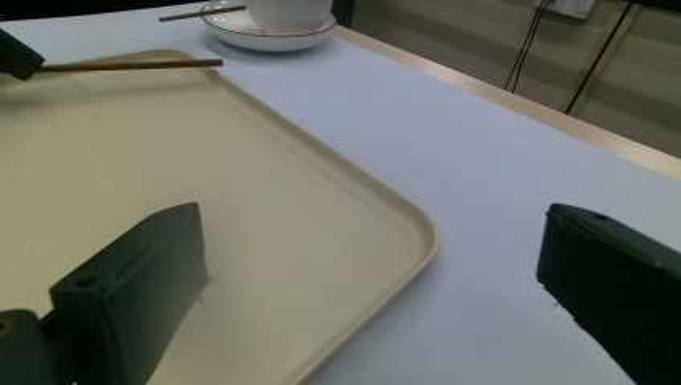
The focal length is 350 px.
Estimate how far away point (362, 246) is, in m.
0.217
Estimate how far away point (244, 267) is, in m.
0.199
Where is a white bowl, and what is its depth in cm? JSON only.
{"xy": [289, 16], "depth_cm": 41.1}
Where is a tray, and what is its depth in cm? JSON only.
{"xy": [129, 143], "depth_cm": 27.2}
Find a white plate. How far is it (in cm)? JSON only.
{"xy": [246, 36], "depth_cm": 40.2}
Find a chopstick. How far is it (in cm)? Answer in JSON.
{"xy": [196, 63], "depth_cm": 34.3}
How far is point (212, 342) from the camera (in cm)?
16.6
